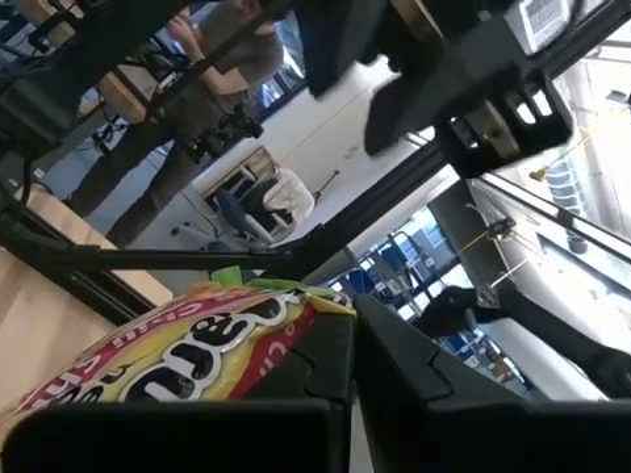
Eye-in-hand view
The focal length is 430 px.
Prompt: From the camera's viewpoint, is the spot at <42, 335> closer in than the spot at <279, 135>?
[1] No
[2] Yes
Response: 2

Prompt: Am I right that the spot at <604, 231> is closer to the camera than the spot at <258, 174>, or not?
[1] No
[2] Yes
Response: 2

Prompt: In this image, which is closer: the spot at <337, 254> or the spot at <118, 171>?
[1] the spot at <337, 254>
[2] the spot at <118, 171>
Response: 1

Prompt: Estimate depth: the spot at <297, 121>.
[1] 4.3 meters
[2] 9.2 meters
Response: 1

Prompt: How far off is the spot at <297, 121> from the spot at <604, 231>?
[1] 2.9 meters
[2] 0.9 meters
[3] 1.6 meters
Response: 1

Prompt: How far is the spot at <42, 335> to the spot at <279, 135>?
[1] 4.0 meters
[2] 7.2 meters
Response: 1

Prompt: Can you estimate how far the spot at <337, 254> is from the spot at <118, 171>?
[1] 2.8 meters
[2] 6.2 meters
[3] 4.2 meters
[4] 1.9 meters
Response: 4

